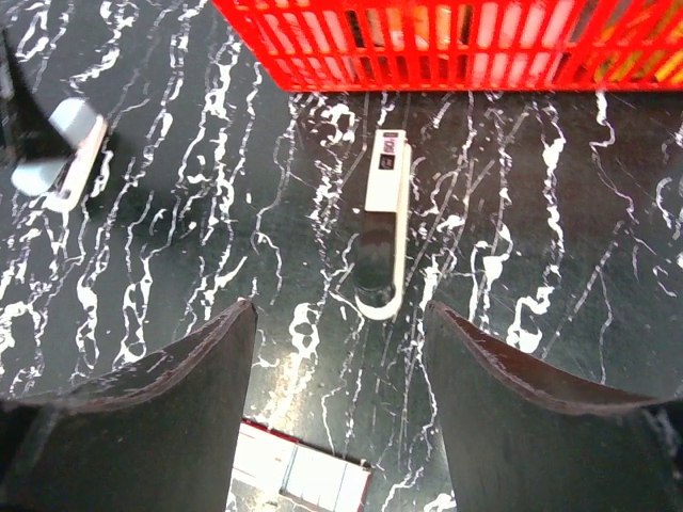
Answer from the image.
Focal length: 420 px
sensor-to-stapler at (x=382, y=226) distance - 29.7 cm
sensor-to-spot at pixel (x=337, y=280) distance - 35.1 cm
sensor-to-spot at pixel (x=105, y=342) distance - 37.8 cm
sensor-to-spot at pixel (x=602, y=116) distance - 34.4 cm
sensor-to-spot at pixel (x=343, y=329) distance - 34.0 cm
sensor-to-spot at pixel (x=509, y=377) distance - 8.1 cm
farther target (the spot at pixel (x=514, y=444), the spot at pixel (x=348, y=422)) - The spot at pixel (x=348, y=422)
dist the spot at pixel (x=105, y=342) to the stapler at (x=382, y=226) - 27.7 cm
